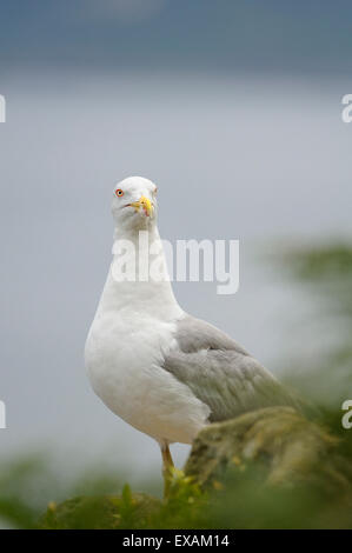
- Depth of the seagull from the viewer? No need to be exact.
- around 1.4 meters
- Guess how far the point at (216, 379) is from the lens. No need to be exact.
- around 1.4 meters
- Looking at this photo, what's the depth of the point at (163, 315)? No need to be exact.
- around 1.4 meters
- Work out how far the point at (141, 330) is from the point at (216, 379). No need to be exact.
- around 0.1 meters
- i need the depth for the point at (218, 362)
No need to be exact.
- around 1.4 meters
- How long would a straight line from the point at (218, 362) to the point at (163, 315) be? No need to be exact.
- around 0.1 meters
